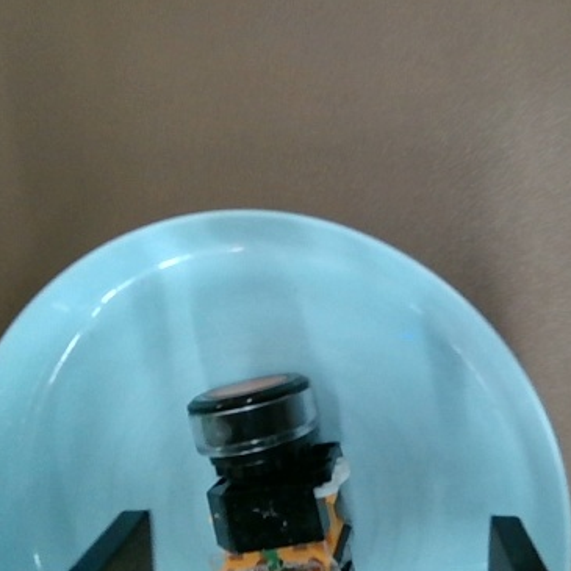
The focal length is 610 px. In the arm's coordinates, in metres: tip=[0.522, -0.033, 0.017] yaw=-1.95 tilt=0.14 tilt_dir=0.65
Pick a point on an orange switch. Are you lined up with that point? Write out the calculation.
Orange switch: pixel (266, 506)
Where the gripper would land: (326, 532)
Gap right in the image ≈ -0.015 m
Gap up in the image ≈ 0.008 m
Image right, in the arm's axes = (cos(yaw), sin(yaw)) = (cos(-1.95), sin(-1.95)) = (-0.370, -0.929)
Image up, in the arm's axes = (-sin(yaw), cos(yaw)) = (0.929, -0.370)
Move = gap right · image right + gap up · image up = -0.015 · (-0.370, -0.929) + 0.008 · (0.929, -0.370) = (0.013, 0.011) m
New position = tip + move = (0.522, -0.033) + (0.013, 0.011) = (0.535, -0.022) m
Length of the move = √(0.013² + 0.011²) = 0.017 m
Lined up (within 0.02 m)? 0.017 < 0.02, so yes
